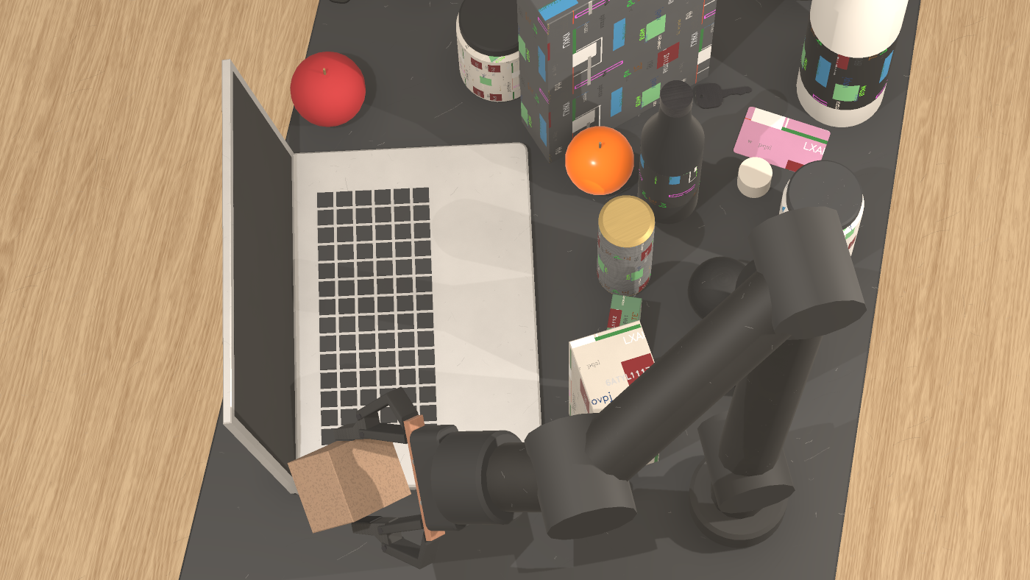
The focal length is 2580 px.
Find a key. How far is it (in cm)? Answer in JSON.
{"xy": [716, 94], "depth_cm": 260.0}
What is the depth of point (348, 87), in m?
2.545
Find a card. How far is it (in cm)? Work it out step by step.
Pixel: (780, 140)
Edge pixels: (741, 128), (823, 155)
Span in the image = √((823 - 741)² + (155 - 128)²) = 86 px
True span ≈ 8.6 cm
Distance from the camera = focal length · true span / span in the image = 2580 · 8.6 / 86 = 258.0 cm
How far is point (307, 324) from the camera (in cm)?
250.8
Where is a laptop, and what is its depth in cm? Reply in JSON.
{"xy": [371, 286], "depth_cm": 252.0}
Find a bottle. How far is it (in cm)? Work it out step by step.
Pixel: (672, 156)
Edge pixels: (640, 148), (702, 155)
Span in the image = √((702 - 640)² + (155 - 148)²) = 62 px
True span ≈ 5.8 cm
Distance from the camera = focal length · true span / span in the image = 2580 · 5.8 / 62 = 241.4 cm
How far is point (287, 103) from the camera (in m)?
3.473
